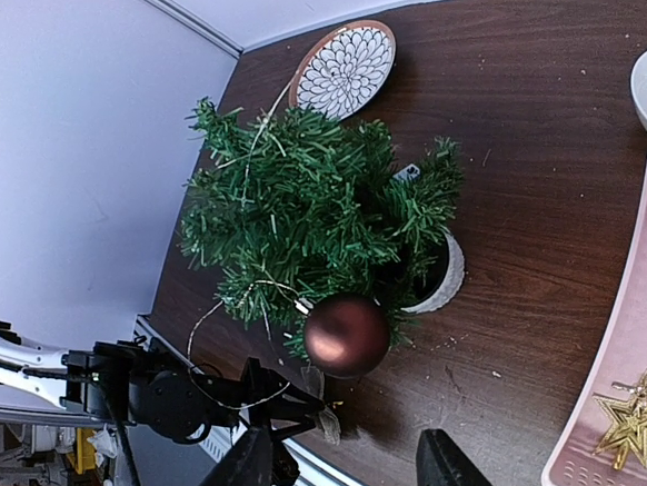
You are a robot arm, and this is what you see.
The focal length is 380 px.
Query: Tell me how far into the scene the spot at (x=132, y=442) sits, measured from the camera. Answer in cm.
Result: 75.8cm
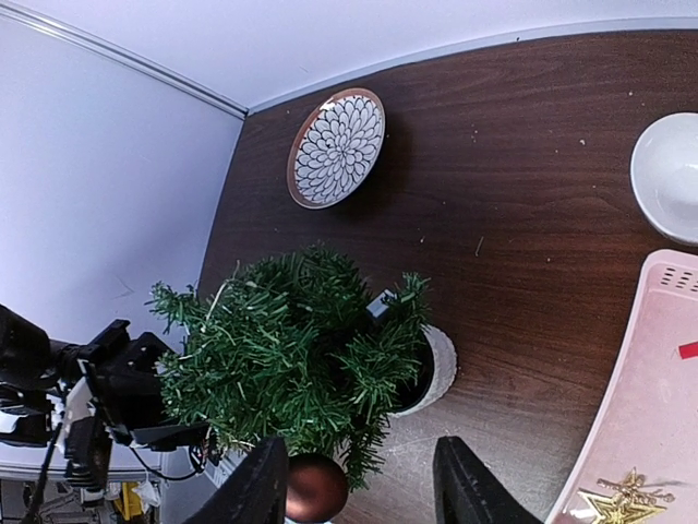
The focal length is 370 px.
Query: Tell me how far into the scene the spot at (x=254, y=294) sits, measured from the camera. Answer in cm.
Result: 21.5cm
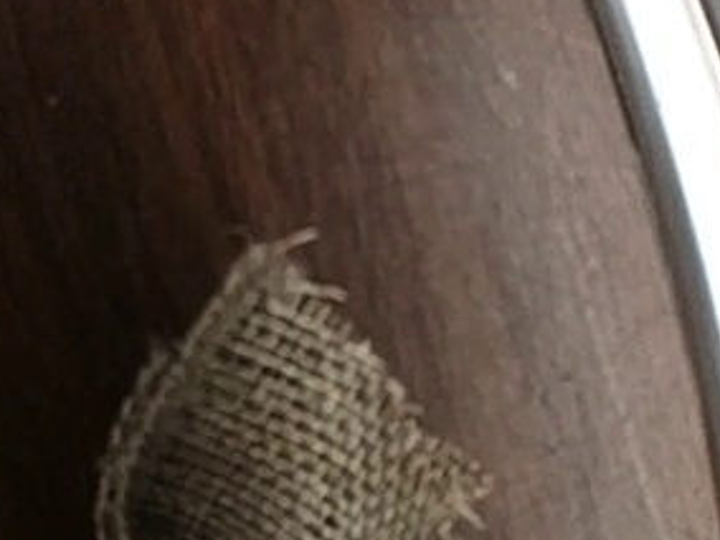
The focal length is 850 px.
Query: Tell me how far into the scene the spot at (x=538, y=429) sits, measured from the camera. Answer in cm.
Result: 9.5cm
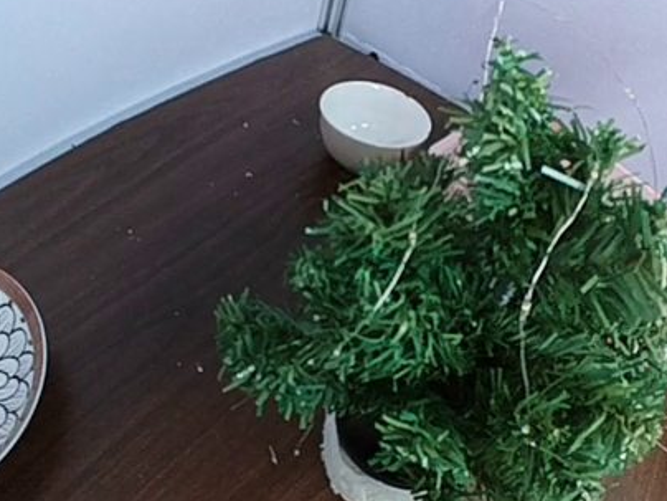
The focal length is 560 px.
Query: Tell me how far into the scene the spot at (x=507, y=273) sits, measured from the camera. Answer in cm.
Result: 19.9cm
